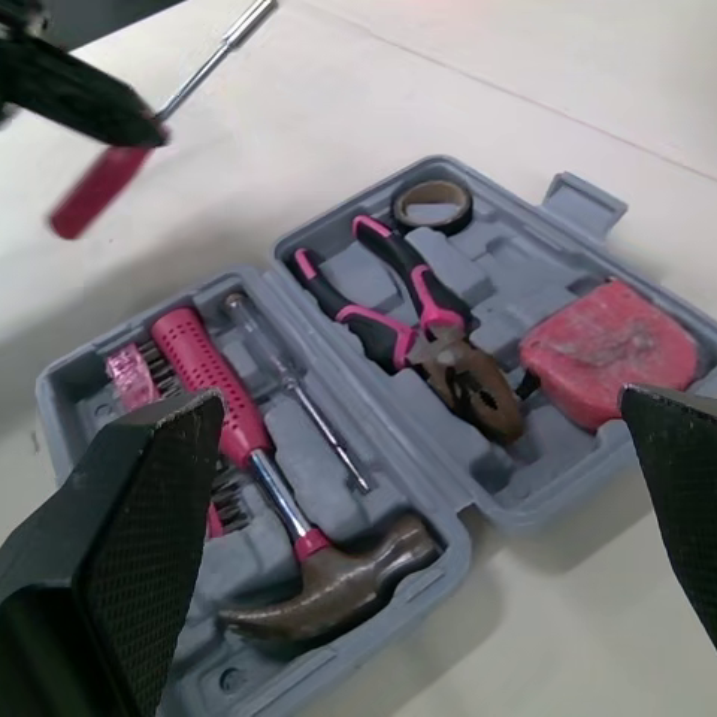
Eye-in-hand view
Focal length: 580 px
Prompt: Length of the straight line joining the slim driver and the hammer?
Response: roughly 33 mm

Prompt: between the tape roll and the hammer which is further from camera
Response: the tape roll

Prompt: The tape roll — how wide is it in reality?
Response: roughly 43 mm

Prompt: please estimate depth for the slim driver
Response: roughly 244 mm

